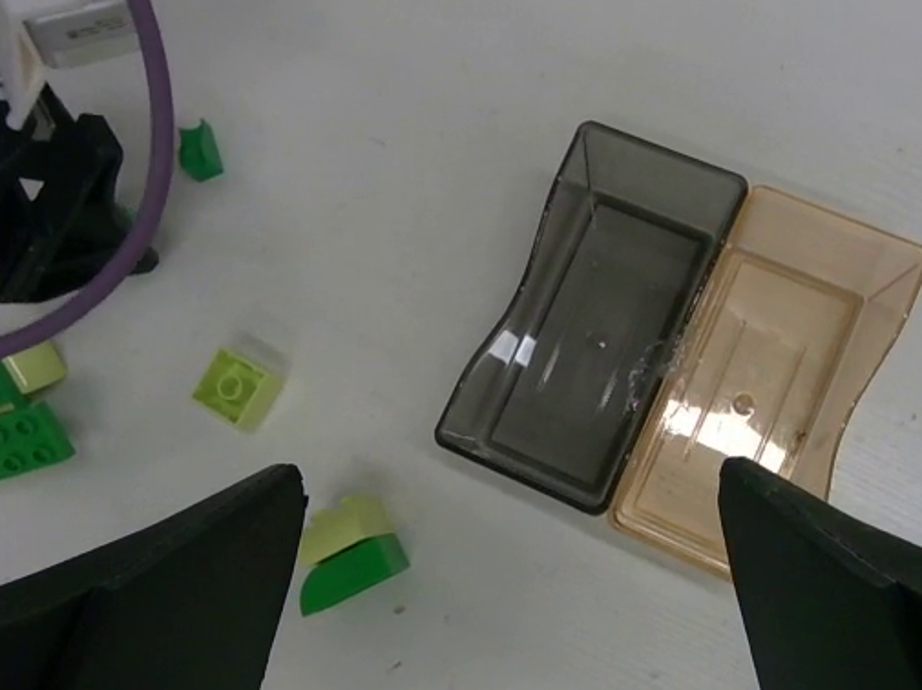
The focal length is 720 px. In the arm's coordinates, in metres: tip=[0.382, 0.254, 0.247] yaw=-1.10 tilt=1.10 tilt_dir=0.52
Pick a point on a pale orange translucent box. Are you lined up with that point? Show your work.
Pale orange translucent box: at (800, 313)
Spot straight below the gripper: (569, 518)
Gap right in the image ≈ 0.119 m
Gap up in the image ≈ 0.100 m
Image right, in the arm's axes = (cos(yaw), sin(yaw)) = (cos(-1.10), sin(-1.10)) = (0.454, -0.891)
Image up, in the arm's axes = (-sin(yaw), cos(yaw)) = (0.891, 0.454)
Move = gap right * image right + gap up * image up = 0.119 * (0.454, -0.891) + 0.100 * (0.891, 0.454) = (0.143, -0.061) m
Goal = tip + move = (0.382, 0.254) + (0.143, -0.061) = (0.525, 0.193) m
Length of the move = sqrt(0.143^2 + (-0.061)^2) = 0.155 m
Lined up (within 0.02 m)? 0.155 >= 0.02, so no
